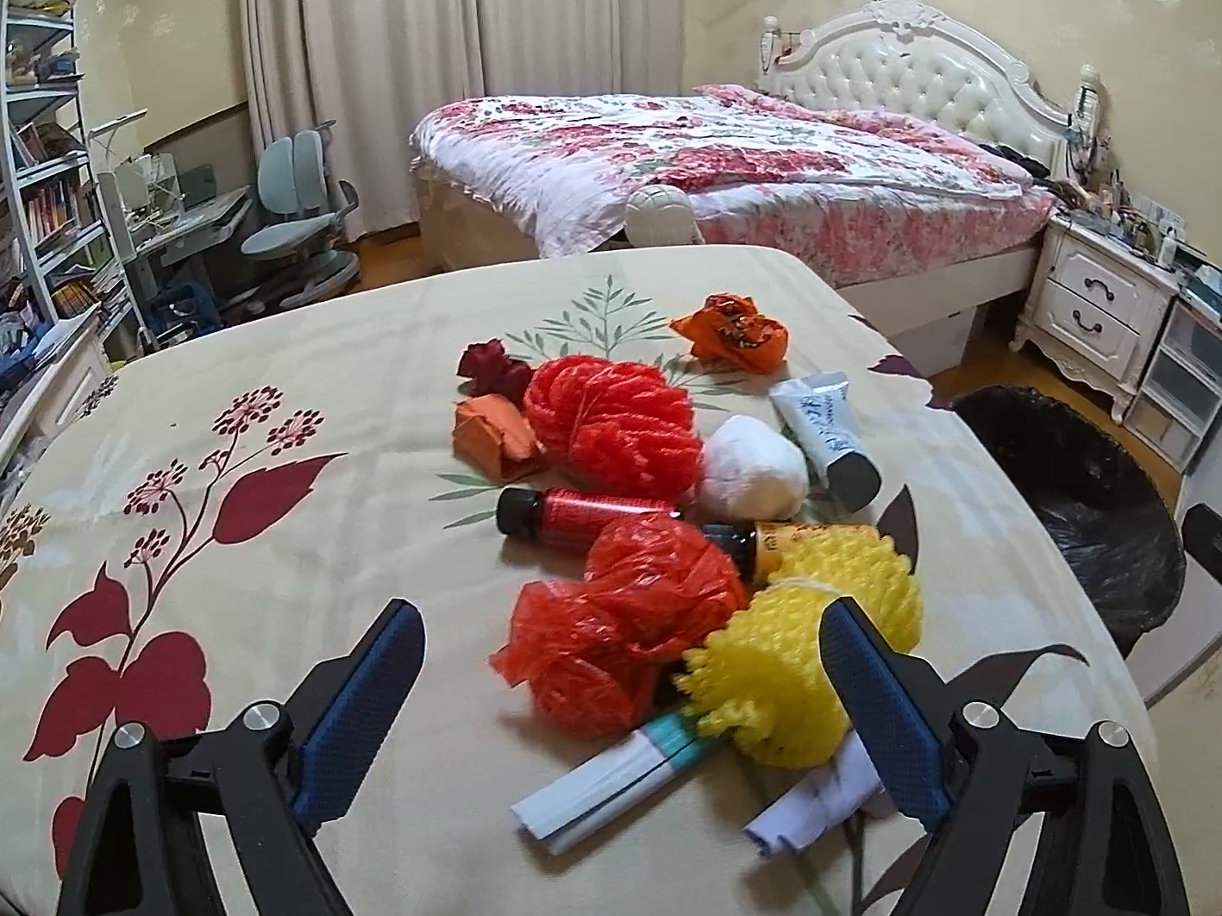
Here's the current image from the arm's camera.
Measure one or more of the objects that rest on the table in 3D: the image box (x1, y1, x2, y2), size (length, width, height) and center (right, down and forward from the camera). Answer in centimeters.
1. white crumpled ball: [699, 415, 808, 520], [4.3, 3.4, 3.9], [5.2, 1.4, 20.0] cm

